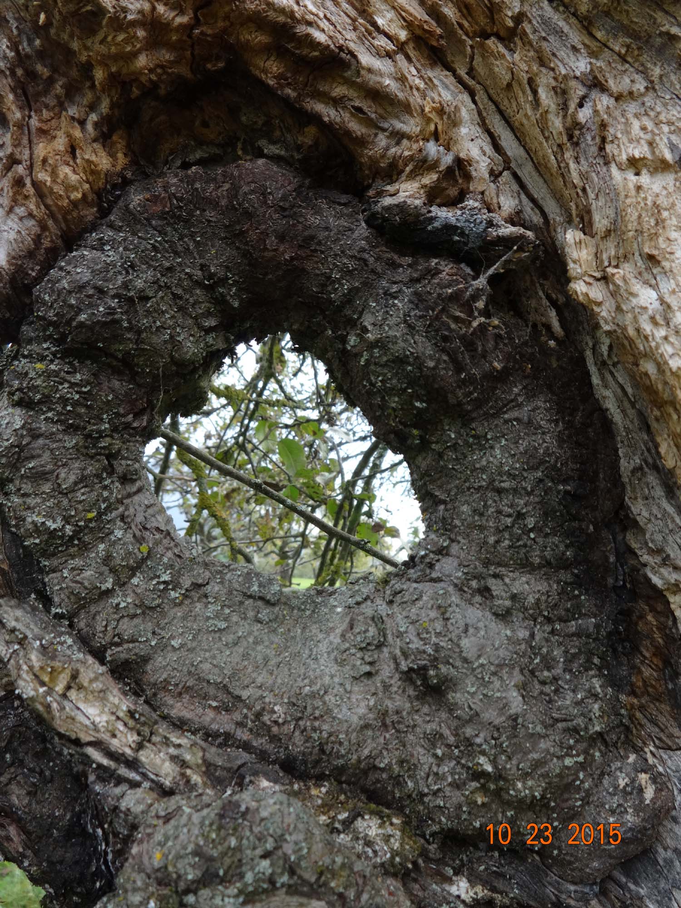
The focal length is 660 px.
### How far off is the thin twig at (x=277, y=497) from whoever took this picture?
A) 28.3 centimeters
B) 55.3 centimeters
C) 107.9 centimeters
A

